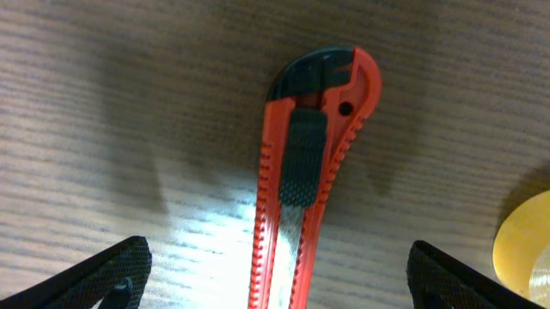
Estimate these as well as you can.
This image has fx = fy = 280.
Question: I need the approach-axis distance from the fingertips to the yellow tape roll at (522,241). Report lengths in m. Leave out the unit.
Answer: 0.015

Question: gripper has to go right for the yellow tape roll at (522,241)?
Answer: Yes.

